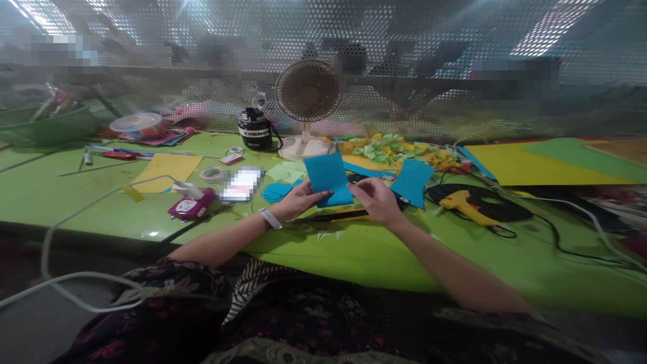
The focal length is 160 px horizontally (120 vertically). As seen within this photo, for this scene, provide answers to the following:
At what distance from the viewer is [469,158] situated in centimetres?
65.3

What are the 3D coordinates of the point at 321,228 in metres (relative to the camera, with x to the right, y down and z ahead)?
(-0.005, 0.135, 0.359)

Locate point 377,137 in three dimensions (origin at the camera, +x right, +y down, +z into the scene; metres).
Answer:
(0.204, -0.232, 0.670)

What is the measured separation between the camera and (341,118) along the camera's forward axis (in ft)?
2.753

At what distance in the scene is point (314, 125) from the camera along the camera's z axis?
0.728m

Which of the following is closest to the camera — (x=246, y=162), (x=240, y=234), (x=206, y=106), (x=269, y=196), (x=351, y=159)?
(x=240, y=234)

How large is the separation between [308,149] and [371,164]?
0.229 meters

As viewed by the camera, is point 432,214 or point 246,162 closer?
point 432,214

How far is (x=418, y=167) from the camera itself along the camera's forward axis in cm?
54.4

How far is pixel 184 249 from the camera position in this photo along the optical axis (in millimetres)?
225

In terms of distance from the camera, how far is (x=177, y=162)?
1.527ft

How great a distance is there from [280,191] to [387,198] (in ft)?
0.864

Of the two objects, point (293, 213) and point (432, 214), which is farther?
point (432, 214)

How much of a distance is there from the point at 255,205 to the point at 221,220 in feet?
0.286

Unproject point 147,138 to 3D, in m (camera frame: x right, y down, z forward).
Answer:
(-0.676, -0.222, 0.525)

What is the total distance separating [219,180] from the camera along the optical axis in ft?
1.414

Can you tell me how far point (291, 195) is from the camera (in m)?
0.311

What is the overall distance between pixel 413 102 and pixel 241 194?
60.13 inches

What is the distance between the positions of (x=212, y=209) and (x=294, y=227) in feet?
0.676

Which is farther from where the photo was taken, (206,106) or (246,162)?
(206,106)

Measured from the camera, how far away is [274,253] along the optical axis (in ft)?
0.972

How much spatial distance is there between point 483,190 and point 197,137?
1029mm

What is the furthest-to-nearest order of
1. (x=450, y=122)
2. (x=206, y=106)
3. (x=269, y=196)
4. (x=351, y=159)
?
(x=450, y=122) → (x=206, y=106) → (x=351, y=159) → (x=269, y=196)
